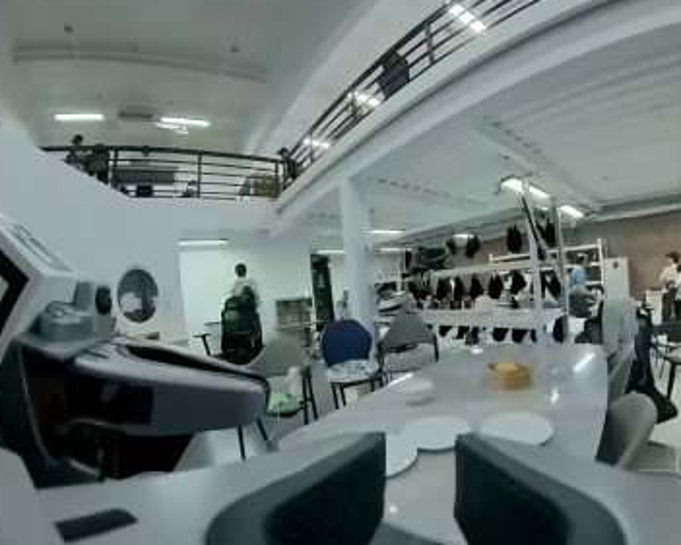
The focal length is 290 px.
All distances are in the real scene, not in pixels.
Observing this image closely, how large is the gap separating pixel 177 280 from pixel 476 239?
321.0 centimetres

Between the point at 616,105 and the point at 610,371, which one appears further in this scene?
the point at 616,105

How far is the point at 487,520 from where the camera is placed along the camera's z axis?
0.069 metres

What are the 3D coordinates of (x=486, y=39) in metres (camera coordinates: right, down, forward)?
(0.871, -1.603, 1.519)

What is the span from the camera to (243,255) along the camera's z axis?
203.11 inches

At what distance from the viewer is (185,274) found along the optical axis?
4695mm

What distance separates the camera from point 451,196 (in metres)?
4.583

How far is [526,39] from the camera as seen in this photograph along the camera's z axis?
134.1 cm

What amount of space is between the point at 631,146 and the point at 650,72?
58.71 inches

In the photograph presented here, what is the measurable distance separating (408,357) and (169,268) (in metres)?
2.740

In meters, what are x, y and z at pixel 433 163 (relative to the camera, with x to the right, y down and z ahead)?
(1.108, -1.376, 3.405)

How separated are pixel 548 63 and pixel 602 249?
4.329m

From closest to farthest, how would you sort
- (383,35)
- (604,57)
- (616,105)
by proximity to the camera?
(604,57) < (616,105) < (383,35)

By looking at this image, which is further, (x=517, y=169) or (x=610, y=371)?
(x=517, y=169)

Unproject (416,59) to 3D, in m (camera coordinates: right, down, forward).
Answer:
(0.644, -2.163, 2.532)

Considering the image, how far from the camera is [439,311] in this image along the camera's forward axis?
8.844 feet

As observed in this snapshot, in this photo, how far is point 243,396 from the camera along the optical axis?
154 mm

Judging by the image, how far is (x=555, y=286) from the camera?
189.6 cm

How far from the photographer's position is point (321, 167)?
368.5 centimetres

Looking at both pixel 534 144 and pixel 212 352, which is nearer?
pixel 534 144

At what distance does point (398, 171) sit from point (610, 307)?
9.574 feet

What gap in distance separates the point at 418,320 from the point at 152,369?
2415 mm

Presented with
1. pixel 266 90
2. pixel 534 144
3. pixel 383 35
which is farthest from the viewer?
pixel 266 90
